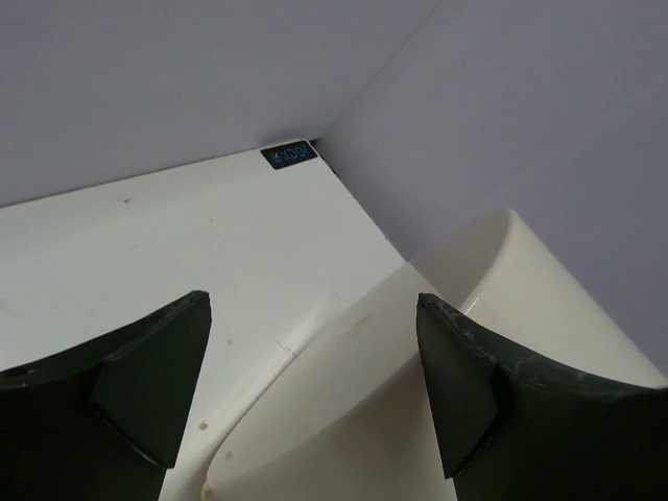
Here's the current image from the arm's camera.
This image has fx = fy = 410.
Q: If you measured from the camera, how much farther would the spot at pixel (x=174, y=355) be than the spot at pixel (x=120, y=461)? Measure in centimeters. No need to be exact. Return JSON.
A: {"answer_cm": 3}
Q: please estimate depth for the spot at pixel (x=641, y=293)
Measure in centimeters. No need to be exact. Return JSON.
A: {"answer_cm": 53}
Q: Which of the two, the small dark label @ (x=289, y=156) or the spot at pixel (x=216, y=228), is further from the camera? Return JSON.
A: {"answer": "small dark label @ (x=289, y=156)"}
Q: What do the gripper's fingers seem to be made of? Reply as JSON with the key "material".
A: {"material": "dark plastic or rubber"}
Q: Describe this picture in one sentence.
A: Two dark gripper fingers reach in over a white, rounded, hollow-looking object resting on a white surface, with plain greyish walls behind.
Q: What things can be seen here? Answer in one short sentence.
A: There are two dark gripper fingers, a white rounded object, a white surface with a small dark label, and pale walls.
